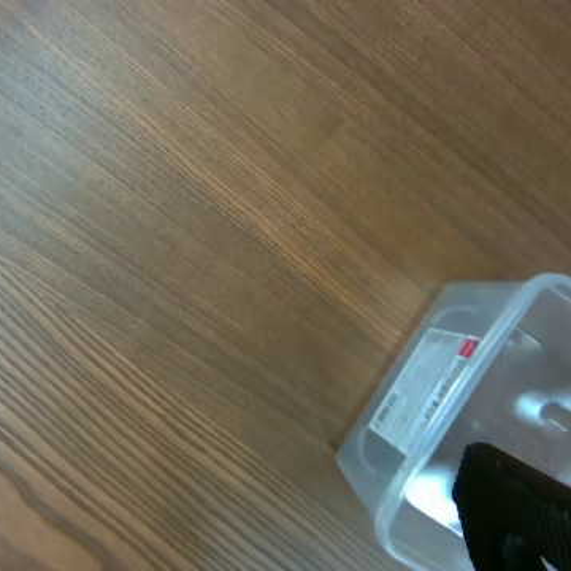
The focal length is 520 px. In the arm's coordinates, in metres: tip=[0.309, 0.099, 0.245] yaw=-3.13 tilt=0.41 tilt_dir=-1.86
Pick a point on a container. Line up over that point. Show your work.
Container: pixel (525, 370)
Where the gripper would land: (169, 312)
Gap right in the picture ≈ 0.272 m
Gap up in the picture ≈ -0.047 m
Picture right, in the arm's axes = (cos(yaw), sin(yaw)) = (cos(-3.13), sin(-3.13)) = (-1.000, -0.012)
Picture up, in the arm's axes = (-sin(yaw), cos(yaw)) = (0.012, -1.000)
Move = gap right · picture right + gap up · picture up = 0.272 · (-1.000, -0.012) + (-0.047) · (0.012, -1.000) = (-0.273, 0.044) m
Target = tip + move = (0.309, 0.099) + (-0.273, 0.044) = (0.036, 0.143) m
Length of the move = √((-0.273)² + 0.044²) = 0.277 m
Already lined up (within 0.02 m)? 0.277 ≥ 0.02, so no
